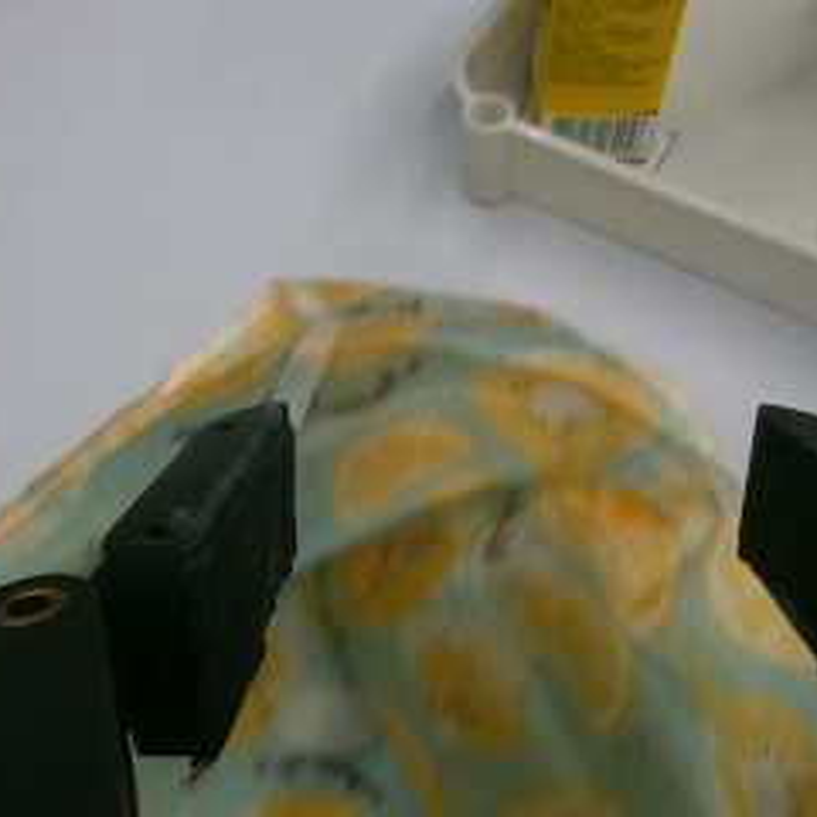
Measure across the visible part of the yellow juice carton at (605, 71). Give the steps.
Actual size ≈ 4.3 cm
Endpoints: (535, 57), (665, 83)
Apparent size = √((665 - 535)² + (83 - 57)²) = 133 px
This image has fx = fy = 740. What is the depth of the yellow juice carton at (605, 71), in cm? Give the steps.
Distance = focal length × actual size / apparent size = 740 × 4.3 / 133 = 23.9 cm
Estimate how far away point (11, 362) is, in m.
0.241
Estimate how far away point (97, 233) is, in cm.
26.2
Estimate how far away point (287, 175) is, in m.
0.273
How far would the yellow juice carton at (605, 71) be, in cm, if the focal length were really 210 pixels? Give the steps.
Distance = focal length × actual size / apparent size = 210 × 4.3 / 133 = 6.8 cm
